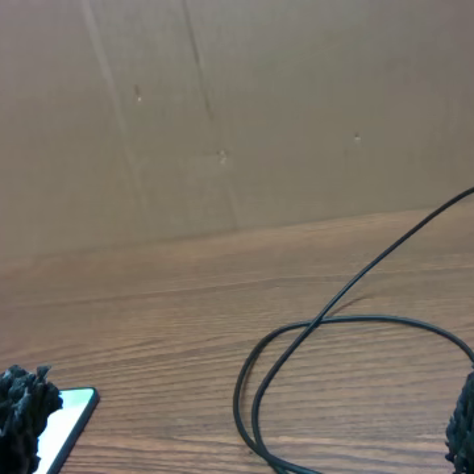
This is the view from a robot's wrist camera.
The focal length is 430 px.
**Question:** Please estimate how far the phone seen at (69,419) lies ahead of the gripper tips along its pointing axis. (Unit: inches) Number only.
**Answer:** 7.4

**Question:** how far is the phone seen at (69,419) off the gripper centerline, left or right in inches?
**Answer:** 6.2 left

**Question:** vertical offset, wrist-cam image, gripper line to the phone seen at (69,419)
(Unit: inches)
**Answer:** 8.6 down

